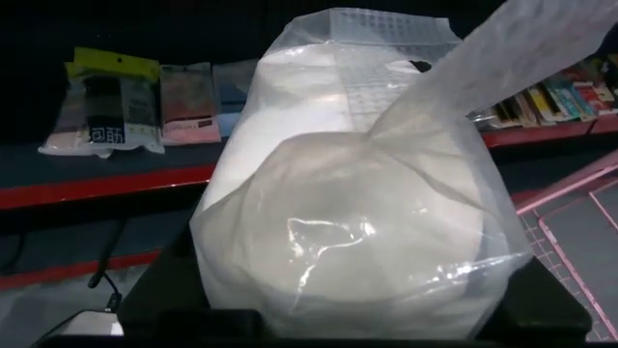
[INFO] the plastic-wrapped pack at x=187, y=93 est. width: 4.4 in
